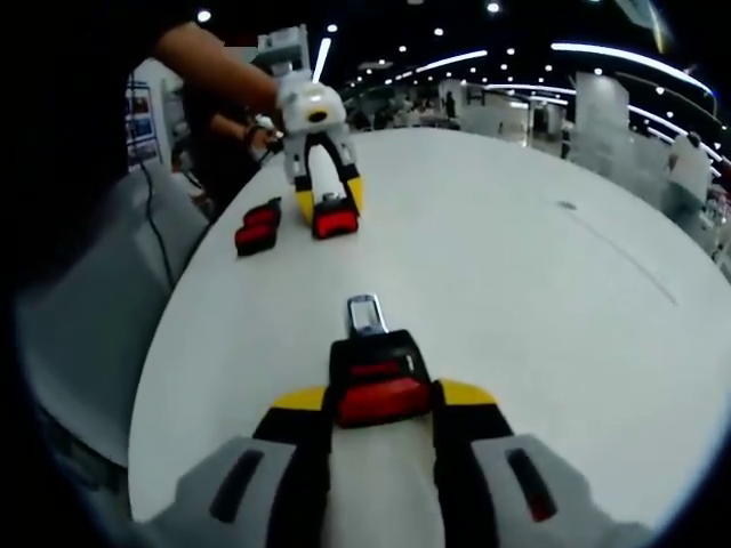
- Estimate the extra distance from the camera to the spot at pixel (520,106) compared with the spot at pixel (440,224). Tell me briefly.
- 350.2 cm.
- Which lies at a shorter distance from the camera: the spot at pixel (548,388) or the spot at pixel (313,331)? Tell me briefly.
- The spot at pixel (548,388) is closer to the camera.
- Compute the depth of the spot at pixel (203,283) in camera coordinates. Tell me briefly.
- 23.4 cm, roughly.
- Can you estimate how far the spot at pixel (513,105) is from the spot at pixel (193,293)? Tell me briefly.
- About 653.8 cm apart.
